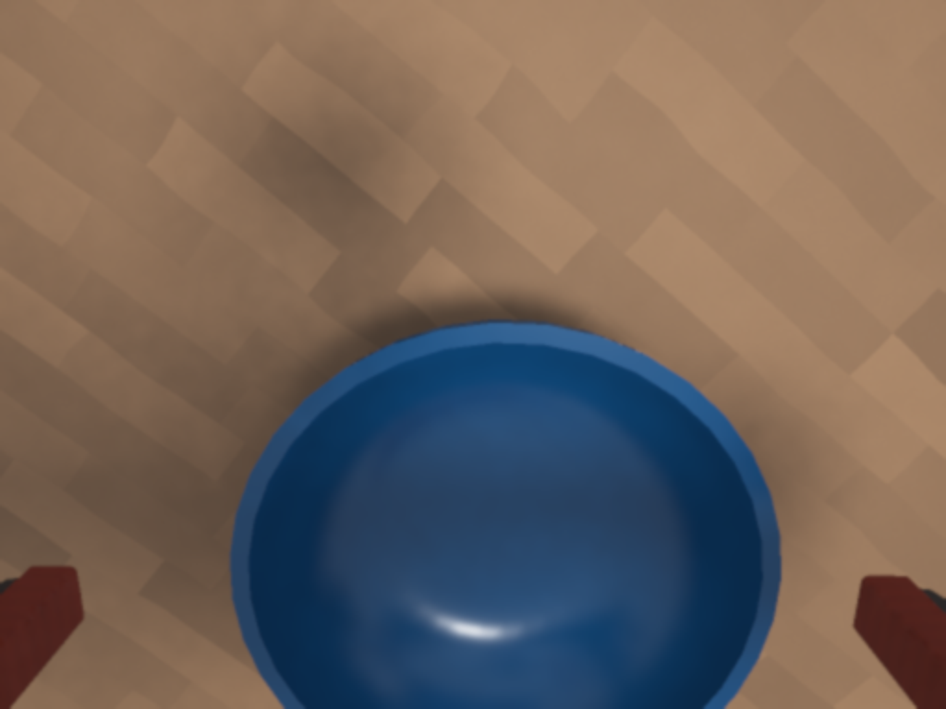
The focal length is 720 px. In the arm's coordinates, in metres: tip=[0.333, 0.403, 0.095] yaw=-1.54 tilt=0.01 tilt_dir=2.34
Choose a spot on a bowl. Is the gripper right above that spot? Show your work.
Bowl: at (505, 532)
Spot straight below the gripper: (472, 458)
Gap right in the picture ≈ 0.007 m
Gap up in the picture ≈ -0.016 m
Picture right, in the arm's axes = (cos(yaw), sin(yaw)) = (cos(-1.54), sin(-1.54)) = (0.031, -1.000)
Picture up, in the arm's axes = (-sin(yaw), cos(yaw)) = (1.000, 0.031)
Move = gap right × picture right + gap up × picture up = 0.007 × (0.031, -1.000) + (-0.016) × (1.000, 0.031) = (-0.016, -0.007) m
New position = tip + move = (0.333, 0.403) + (-0.016, -0.007) = (0.317, 0.396) m
Length of the move = √((-0.016)² + (-0.007)²) = 0.017 m
Lined up (within 0.02 m)? 0.017 < 0.02, so yes
